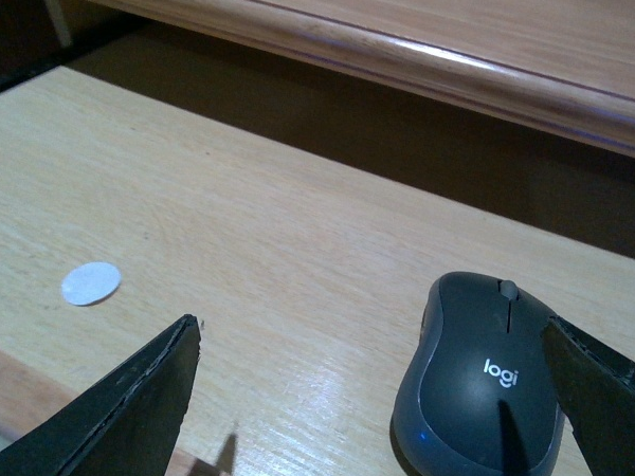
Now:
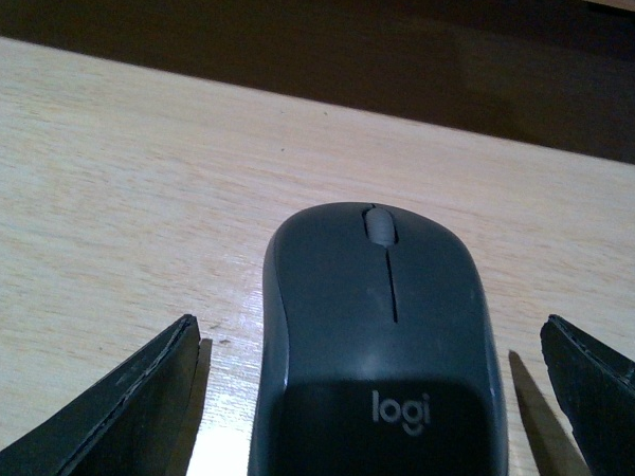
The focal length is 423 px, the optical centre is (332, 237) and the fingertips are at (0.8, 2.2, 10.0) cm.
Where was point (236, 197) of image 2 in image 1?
[427, 262]
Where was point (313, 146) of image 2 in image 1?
[477, 239]
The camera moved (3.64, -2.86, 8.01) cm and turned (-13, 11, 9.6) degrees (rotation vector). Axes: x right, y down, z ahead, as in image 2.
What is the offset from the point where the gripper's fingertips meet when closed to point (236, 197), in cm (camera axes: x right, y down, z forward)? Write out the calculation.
In image 1: (427, 262)
Lens distortion: small
Corrected for the turn = (427, 262) rotated by (13, -11, -9.6) degrees = (340, 157)
Shift in x = 340 − 236 = 104 px
Pixels from centre = 340 − 332 = 8 px
Depth = (focal length × move right − pixels from centre × move ahead) ÷ shift = (423 × 3.64 − 8 × 8.01) ÷ 104 = (1539.72 − 64.08) ÷ 104 = 1475.64 ÷ 104 = 14.2 cm
Right of the camera = (x − centre x) × depth ÷ focal length = (236 − 332) × 14.2 ÷ 423 = -3.2 cm
Down from the camera = (y − centre y) × depth ÷ focal length = (197 − 237) × 14.2 ÷ 423 = -1.3 cm
Offset = (right, down, depth) − fingertips = (-3.2, -1.3, 14.2) − (0.8, 2.2, 10.0) = (-4.0, -3.5, 4.2) cm
Between the fingers? no
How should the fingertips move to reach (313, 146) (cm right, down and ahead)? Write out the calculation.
In image 1: (477, 239)
Lens distortion: small
Corrected for the turn = (477, 239) rotated by (13, -11, -9.6) degrees = (384, 126)
Shift in x = 384 − 313 = 71 px
Pixels from centre = 384 − 332 = 52 px
Depth = (focal length × move right − pixels from centre × move ahead) ÷ shift = (423 × 3.64 − 52 × 8.01) ÷ 71 = (1539.72 − 416.52) ÷ 71 = 1123.2 ÷ 71 = 15.8 cm
Right of the camera = (x − centre x) × depth ÷ focal length = (313 − 332) × 15.8 ÷ 423 = -0.7 cm
Down from the camera = (y − centre y) × depth ÷ focal length = (146 − 237) × 15.8 ÷ 423 = -3.4 cm
Offset = (right, down, depth) − fingertips = (-0.7, -3.4, 15.8) − (0.8, 2.2, 10.0) = (-1.5, -5.6, 5.8) cm
Between the fingers? no
